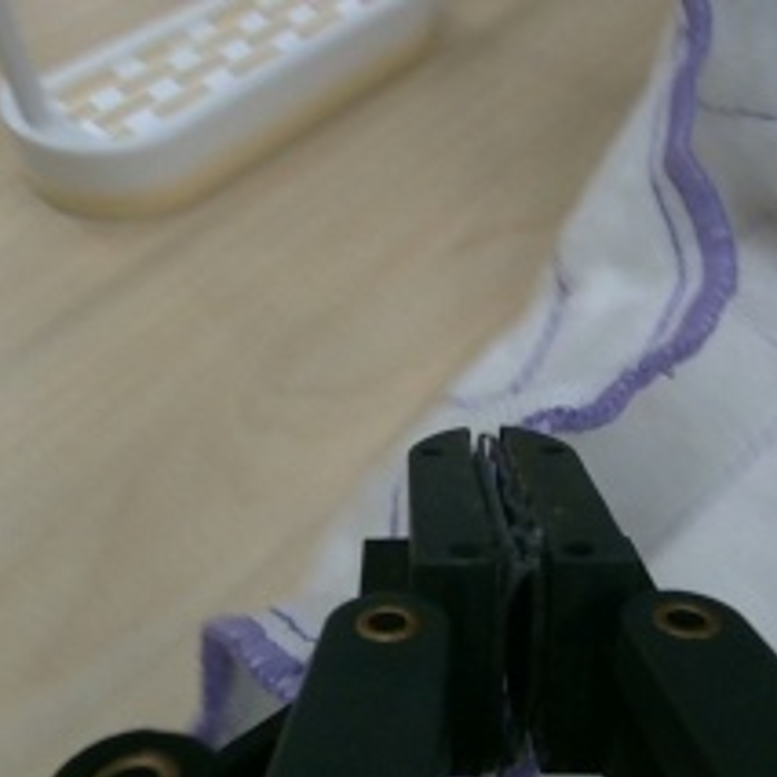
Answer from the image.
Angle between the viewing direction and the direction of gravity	37 degrees
